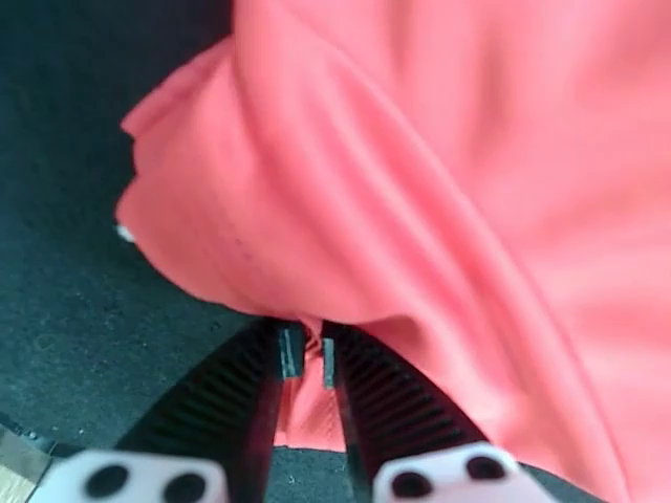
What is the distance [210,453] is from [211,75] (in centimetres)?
6.8

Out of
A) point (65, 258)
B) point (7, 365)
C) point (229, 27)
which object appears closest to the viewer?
point (229, 27)

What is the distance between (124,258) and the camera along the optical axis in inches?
4.75

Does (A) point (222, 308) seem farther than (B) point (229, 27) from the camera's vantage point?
Yes

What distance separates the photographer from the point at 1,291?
137 millimetres

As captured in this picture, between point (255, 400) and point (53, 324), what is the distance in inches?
3.41

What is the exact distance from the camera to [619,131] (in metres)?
0.09

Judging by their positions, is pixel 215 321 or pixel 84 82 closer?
pixel 84 82

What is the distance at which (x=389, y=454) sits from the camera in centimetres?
8.2

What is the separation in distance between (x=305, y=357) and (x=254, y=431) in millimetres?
39

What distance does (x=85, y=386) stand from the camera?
16.4cm

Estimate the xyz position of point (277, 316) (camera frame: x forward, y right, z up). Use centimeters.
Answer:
(12.2, -1.8, -1.7)

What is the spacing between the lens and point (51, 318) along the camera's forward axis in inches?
5.57

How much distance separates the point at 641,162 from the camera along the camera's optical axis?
9.5cm

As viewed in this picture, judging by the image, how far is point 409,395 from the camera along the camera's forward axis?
0.313ft

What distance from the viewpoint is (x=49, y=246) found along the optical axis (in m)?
0.12

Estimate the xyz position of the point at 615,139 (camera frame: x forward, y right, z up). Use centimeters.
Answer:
(9.3, 5.3, 2.2)

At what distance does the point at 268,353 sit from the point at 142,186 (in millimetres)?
47

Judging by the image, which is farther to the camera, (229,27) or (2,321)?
(2,321)

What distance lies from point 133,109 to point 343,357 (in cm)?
6.8

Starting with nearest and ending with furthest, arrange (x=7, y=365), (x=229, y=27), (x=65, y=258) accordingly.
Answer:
(x=229, y=27) < (x=65, y=258) < (x=7, y=365)

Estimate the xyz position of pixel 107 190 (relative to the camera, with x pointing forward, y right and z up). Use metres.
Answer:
(0.107, -0.054, 0.014)

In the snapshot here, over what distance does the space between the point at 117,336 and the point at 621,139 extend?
14.0 centimetres
